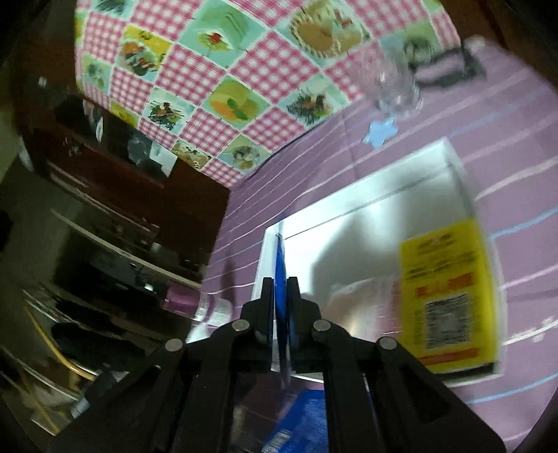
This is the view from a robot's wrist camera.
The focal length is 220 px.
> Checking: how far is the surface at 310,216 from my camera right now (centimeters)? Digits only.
28.1
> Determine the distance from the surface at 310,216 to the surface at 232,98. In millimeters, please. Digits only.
308
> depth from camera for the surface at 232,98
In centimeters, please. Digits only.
38.2
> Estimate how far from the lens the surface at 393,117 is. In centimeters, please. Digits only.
25.8
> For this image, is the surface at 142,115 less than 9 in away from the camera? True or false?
False
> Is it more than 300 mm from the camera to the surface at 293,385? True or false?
False
